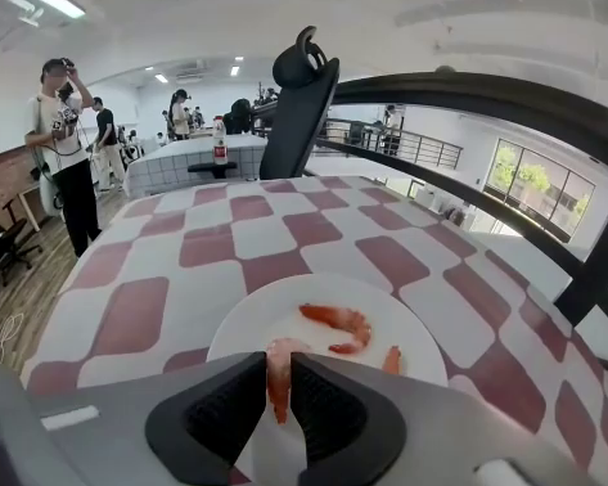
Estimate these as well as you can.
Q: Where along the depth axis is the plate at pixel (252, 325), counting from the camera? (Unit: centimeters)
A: around 12.5 centimeters
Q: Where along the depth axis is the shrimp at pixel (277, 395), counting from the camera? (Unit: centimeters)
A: around 9.1 centimeters
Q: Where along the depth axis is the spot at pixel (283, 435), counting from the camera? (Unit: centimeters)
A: around 7.5 centimeters
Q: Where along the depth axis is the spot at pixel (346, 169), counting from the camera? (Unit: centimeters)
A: around 456.4 centimeters
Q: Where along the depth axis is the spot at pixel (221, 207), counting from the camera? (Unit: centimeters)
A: around 30.2 centimeters
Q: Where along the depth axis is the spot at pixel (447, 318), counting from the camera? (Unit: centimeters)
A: around 15.0 centimeters
